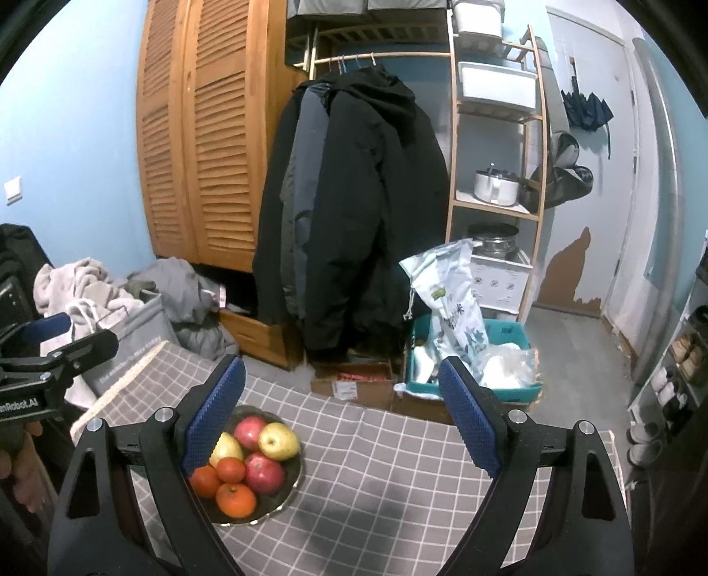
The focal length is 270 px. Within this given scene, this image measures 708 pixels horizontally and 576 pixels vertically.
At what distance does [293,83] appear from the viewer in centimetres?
67.9

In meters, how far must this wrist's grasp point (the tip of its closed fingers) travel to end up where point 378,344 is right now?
0.926

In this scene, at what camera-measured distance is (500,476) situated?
4.8 cm

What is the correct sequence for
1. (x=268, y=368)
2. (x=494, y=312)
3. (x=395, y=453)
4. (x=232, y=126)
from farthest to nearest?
1. (x=268, y=368)
2. (x=494, y=312)
3. (x=232, y=126)
4. (x=395, y=453)

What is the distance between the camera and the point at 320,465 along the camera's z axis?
0.382 m

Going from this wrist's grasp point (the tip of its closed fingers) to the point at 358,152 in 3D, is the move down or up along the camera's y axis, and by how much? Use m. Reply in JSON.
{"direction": "up", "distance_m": 0.350}

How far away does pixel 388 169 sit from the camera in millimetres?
610

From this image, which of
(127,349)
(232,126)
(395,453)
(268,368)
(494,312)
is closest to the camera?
(395,453)

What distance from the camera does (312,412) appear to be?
479 millimetres

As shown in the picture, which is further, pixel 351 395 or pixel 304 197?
pixel 351 395

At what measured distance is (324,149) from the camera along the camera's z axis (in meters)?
0.593

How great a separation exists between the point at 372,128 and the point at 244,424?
0.674m

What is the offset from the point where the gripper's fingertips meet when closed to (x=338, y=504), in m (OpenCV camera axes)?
(-0.007, 0.287, 0.184)

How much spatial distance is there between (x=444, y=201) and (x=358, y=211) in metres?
0.379

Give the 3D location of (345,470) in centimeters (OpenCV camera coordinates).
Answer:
(0.5, 29.3, 36.5)

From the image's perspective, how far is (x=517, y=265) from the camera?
2.200 feet

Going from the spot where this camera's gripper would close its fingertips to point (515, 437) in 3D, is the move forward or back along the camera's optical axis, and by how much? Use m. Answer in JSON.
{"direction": "back", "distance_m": 0.069}

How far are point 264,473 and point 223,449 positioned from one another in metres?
0.081

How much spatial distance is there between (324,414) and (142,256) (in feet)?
3.827

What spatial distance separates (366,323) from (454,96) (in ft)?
2.392

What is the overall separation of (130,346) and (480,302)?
101.4 centimetres

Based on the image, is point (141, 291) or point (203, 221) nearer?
point (141, 291)

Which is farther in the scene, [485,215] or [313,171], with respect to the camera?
[485,215]

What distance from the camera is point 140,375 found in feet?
1.704

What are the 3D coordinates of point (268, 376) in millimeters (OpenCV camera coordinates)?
(-297, 361, 1035)

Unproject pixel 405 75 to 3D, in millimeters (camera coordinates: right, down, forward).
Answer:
(250, -833, 819)

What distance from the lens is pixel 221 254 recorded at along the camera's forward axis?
91.3cm
